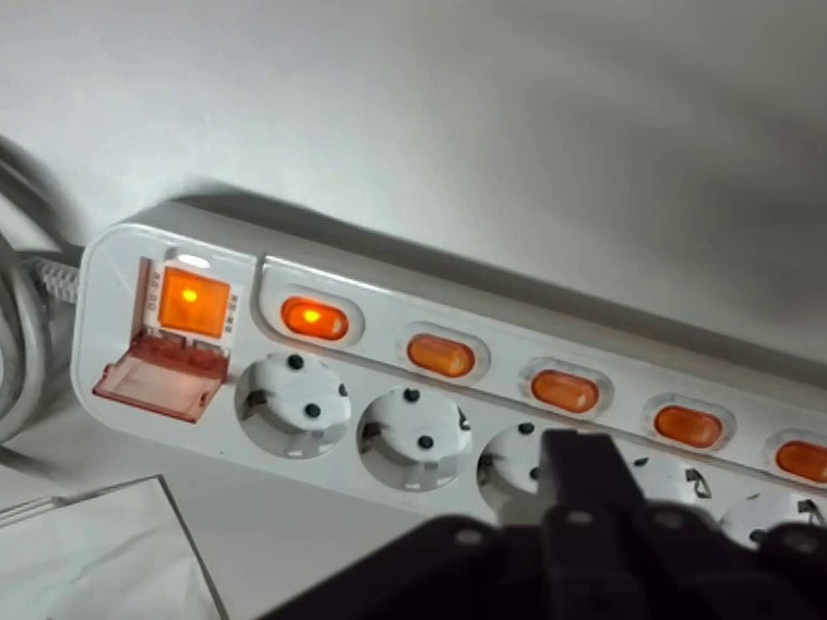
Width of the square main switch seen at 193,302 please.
0.022 meters
